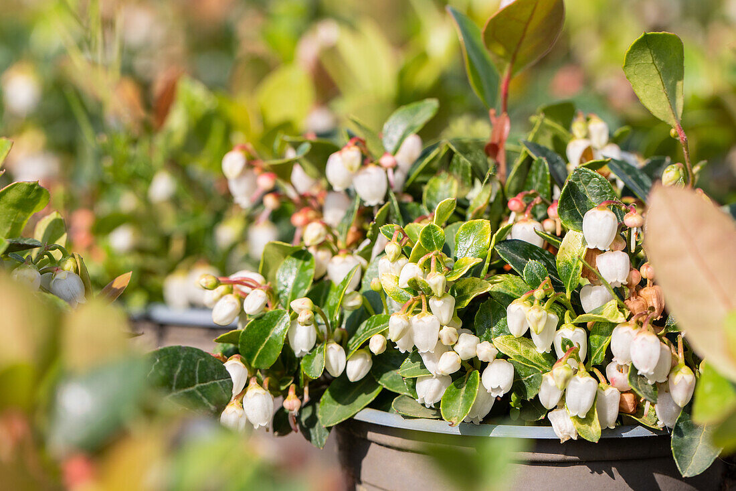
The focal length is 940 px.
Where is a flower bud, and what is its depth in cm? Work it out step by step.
Location: (258, 404)
Opposite edges: (252, 378), (262, 425)
Apparent size = sqrt((262 - 252)**2 + (425 - 378)**2) = 48 px
True size ~ 1.3 cm
Distance from the camera = focal length * true size / apparent size = 940 * 1.3 / 48 = 25.5 cm
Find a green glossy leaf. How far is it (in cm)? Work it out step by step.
Location: (476, 59)
Opposite edges: (451, 7), (493, 107)
Apparent size = sqrt((493 - 451)**2 + (107 - 7)**2) = 108 px
True size ~ 3.4 cm
Distance from the camera = focal length * true size / apparent size = 940 * 3.4 / 108 = 29.6 cm
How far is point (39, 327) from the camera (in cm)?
16.9
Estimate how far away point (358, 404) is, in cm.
25.1
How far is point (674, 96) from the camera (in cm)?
25.3
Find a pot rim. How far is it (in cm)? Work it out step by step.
Location: (490, 430)
Opposite edges: (352, 416), (668, 434)
Apparent size = sqrt((668 - 352)**2 + (434 - 416)**2) = 317 px
True size ~ 8.0 cm
Distance from the camera = focal length * true size / apparent size = 940 * 8.0 / 317 = 23.7 cm
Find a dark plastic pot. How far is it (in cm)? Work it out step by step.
Location: (536, 468)
Opposite edges: (339, 447), (722, 468)
Apparent size = sqrt((722 - 339)**2 + (468 - 447)**2) = 384 px
True size ~ 9.7 cm
Distance from the camera = focal length * true size / apparent size = 940 * 9.7 / 384 = 23.7 cm
